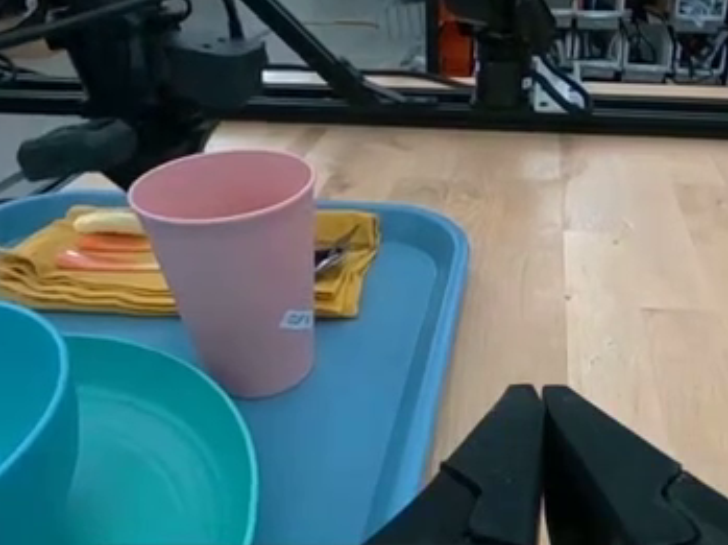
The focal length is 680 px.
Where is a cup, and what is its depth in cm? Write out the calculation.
Pixel: (228, 262)
Opposite edges: (165, 274), (313, 274)
Span in pixels = 313 - 165 = 148 px
True span ≈ 6.5 cm
Depth = focal length * true span / span in pixels = 680 * 6.5 / 148 = 29.9 cm
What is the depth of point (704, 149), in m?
0.649
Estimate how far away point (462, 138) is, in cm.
67.1
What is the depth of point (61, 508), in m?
0.235
